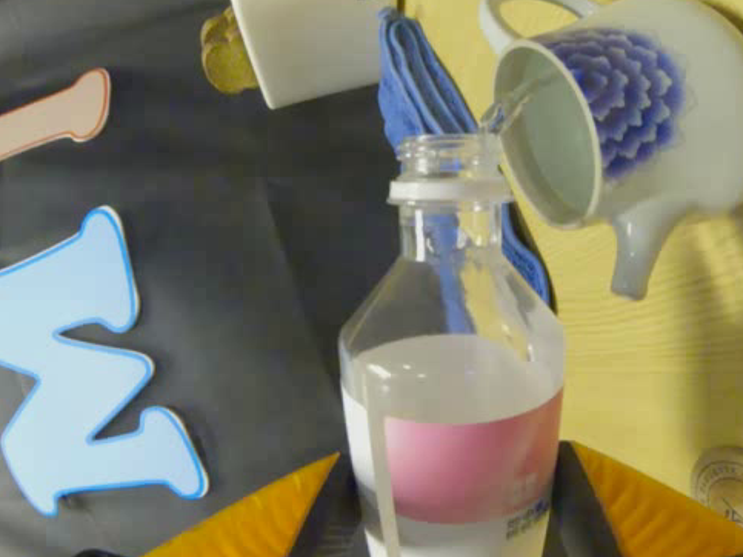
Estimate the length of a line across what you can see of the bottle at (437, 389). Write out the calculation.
Physical size ~ 4.9 cm
Edges: (343, 389), (560, 389)
Apparent size = 560 - 343 = 217 px
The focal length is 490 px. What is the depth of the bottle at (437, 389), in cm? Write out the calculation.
Depth = focal length * physical size / apparent size = 490 * 4.9 / 217 = 11.1 cm
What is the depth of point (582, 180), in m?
0.140
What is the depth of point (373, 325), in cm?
10.7
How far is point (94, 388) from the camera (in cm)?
43.7
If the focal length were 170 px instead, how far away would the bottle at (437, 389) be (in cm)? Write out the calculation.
Depth = focal length * physical size / apparent size = 170 * 4.9 / 217 = 3.8 cm
